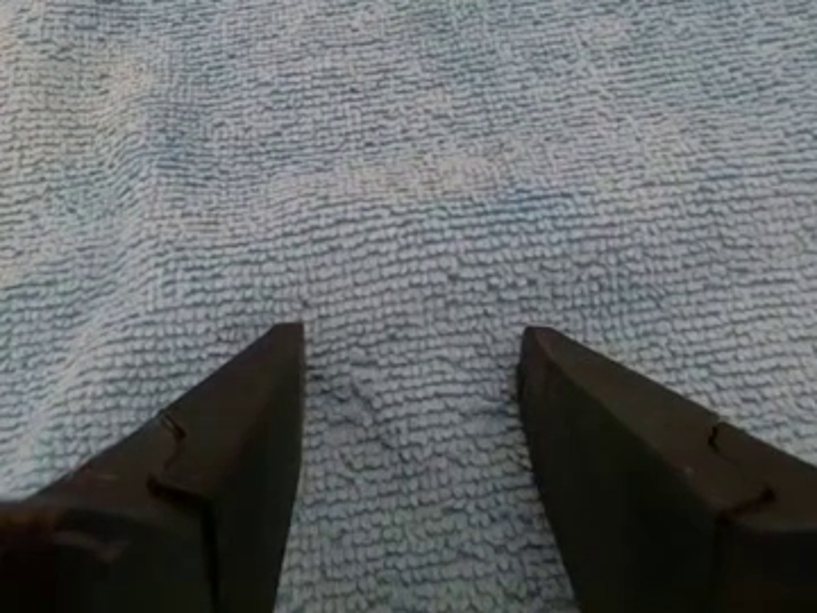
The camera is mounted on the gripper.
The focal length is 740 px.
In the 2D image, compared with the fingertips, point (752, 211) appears higher.
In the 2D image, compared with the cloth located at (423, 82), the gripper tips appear lower.
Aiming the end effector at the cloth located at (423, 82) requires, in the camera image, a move up.
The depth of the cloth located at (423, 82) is 13 cm.
